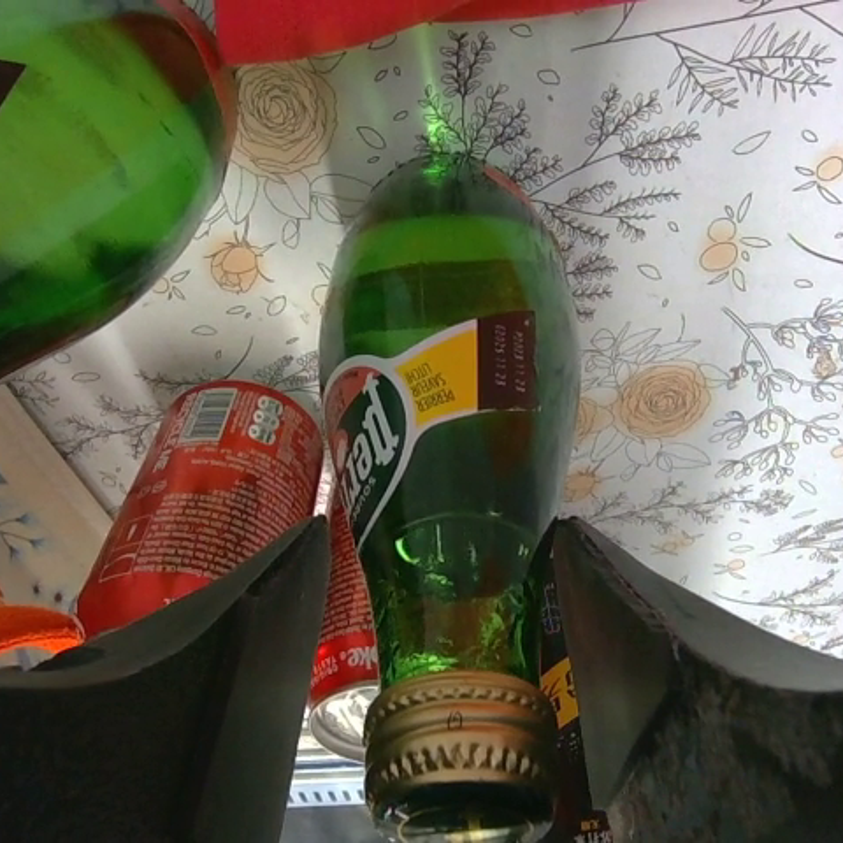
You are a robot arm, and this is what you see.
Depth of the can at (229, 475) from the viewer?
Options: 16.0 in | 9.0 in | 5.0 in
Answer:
9.0 in
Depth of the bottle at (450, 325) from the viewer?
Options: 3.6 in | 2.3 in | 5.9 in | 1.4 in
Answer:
5.9 in
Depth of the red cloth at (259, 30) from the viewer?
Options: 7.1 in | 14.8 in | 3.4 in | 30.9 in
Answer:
7.1 in
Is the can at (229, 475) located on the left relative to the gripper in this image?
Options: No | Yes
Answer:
Yes
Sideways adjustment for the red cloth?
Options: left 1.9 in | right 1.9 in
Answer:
left 1.9 in
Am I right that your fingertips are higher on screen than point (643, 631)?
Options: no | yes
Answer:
yes
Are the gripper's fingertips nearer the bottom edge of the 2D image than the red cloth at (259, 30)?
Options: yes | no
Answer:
yes
